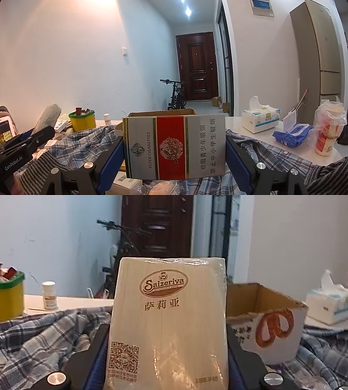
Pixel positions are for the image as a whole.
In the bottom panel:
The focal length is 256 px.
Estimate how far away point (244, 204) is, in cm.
173.2
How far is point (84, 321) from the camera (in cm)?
40.0
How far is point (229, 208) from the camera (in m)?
2.547
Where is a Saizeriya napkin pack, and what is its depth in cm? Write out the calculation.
Position in the image: (166, 331)
Edges: (109, 337), (226, 337)
Apparent span = 226 − 109 = 117 px
Real span ≈ 4.7 cm
Distance = focal length × real span / apparent span = 256 × 4.7 / 117 = 10.3 cm
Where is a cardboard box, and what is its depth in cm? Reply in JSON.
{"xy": [266, 319], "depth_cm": 31.9}
